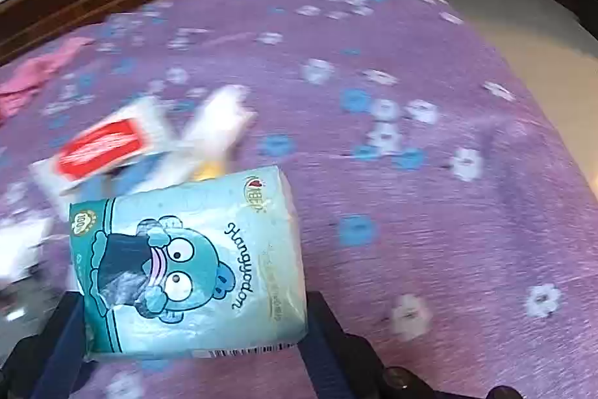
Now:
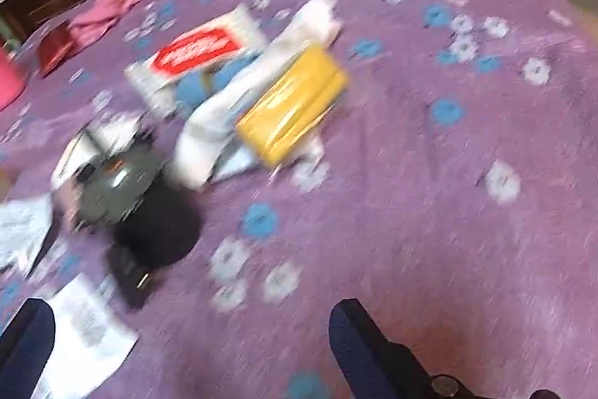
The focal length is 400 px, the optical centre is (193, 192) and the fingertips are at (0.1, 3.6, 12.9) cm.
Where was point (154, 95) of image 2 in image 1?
[60, 197]
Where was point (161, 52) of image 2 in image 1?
[67, 150]
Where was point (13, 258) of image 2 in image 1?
out of view
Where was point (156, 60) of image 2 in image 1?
[61, 159]
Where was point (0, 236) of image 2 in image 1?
out of view
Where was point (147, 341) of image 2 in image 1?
out of view
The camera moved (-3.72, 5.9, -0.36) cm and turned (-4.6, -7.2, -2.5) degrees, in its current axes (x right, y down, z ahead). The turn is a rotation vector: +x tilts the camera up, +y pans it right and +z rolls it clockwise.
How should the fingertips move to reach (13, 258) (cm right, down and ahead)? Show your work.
In image 1: out of view, so can't triangulate
Depth ≈ 29.6 cm
Right of the camera ≈ -14.4 cm
Down from the camera ≈ 5.3 cm
From the fingertips = (right, down, depth) − fingertips = (-14.4, 5.3, 29.6) − (0.1, 3.6, 12.9) = (-14.5, 1.7, 16.7) cm
Is that point where the fingertips would close? no
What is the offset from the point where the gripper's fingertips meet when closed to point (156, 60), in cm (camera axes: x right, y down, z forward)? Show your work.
In image 1: (61, 159)
Lens distortion: too large to triangulate
Depth ≈ 33.7 cm
Right of the camera ≈ -3.2 cm
Down from the camera ≈ -11.7 cm
From the fingertips = (right, down, depth) − fingertips = (-3.2, -11.7, 33.7) − (0.1, 3.6, 12.9) = (-3.3, -15.3, 20.8) cm
Is that point where the fingertips would close? no
